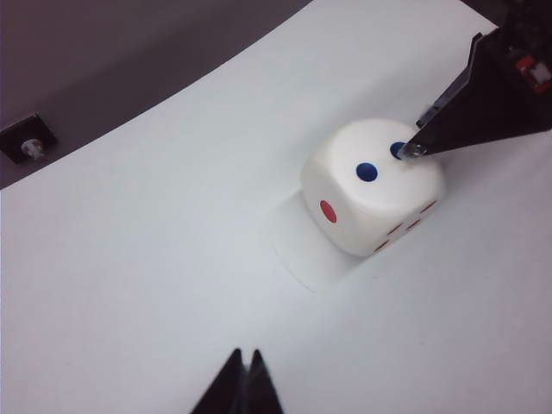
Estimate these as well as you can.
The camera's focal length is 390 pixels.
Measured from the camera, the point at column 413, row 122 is 0.394 meters away.
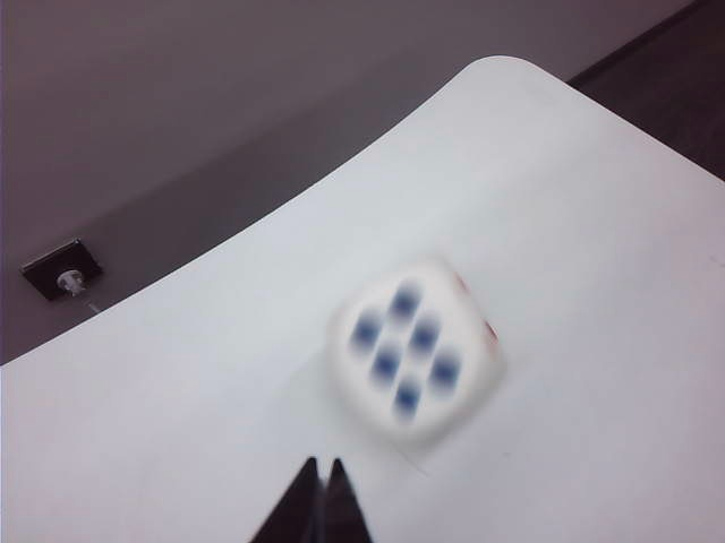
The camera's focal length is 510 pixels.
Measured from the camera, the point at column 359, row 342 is 0.370 meters away.
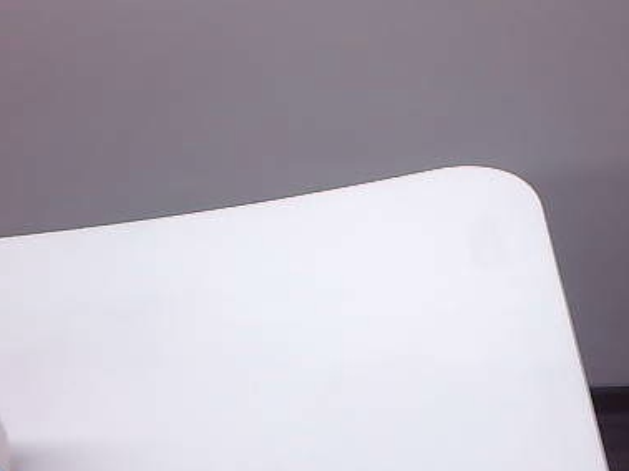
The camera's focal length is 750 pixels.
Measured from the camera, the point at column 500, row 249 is 0.413 meters away.
